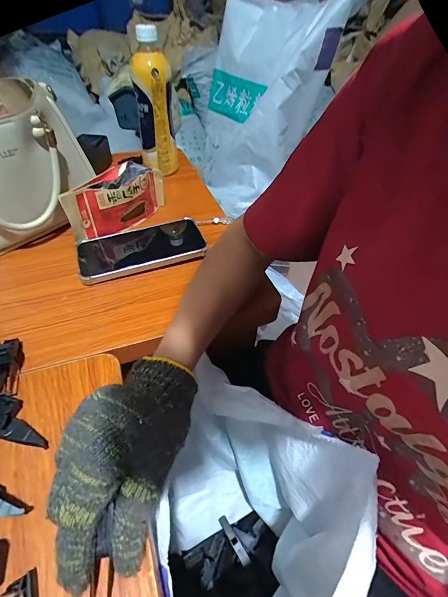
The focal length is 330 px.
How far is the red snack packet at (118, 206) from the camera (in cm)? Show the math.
Edges: (70, 225), (161, 175)
Physical size ≈ 15.2 cm
Size in the image = sqrt((161 - 70)^2 + (225 - 175)^2) = 104 px
Distance = focal length * physical size / size in the image = 330 * 15.2 / 104 = 48.2 cm
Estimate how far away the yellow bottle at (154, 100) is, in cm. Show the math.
Edges: (151, 23), (164, 176)
Physical size ≈ 25.9 cm
Size in the image = sqrt((164 - 151)^2 + (176 - 23)^2) = 154 px
Distance = focal length * physical size / size in the image = 330 * 25.9 / 154 = 55.5 cm
